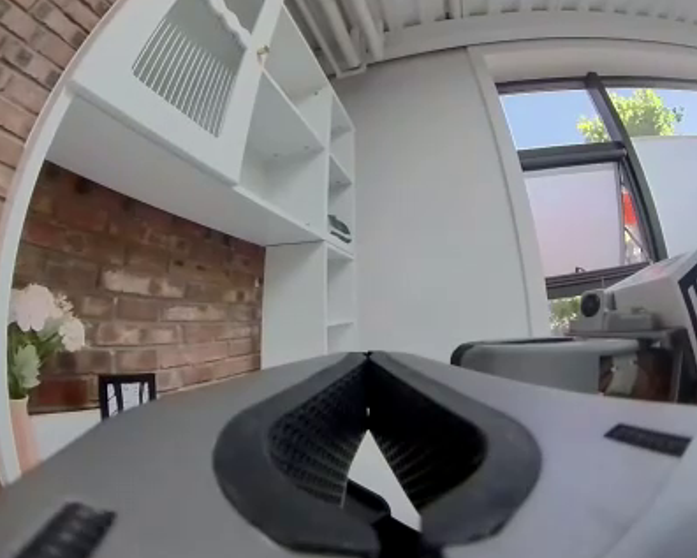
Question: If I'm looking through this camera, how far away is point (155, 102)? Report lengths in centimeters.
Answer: 26.9

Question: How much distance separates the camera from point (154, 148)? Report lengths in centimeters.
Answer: 31.1

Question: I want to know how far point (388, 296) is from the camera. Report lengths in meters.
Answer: 1.348

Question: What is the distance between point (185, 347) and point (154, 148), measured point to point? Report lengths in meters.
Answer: 0.568

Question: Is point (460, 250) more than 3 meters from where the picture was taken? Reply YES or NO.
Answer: NO

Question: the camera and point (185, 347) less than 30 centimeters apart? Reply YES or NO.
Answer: NO

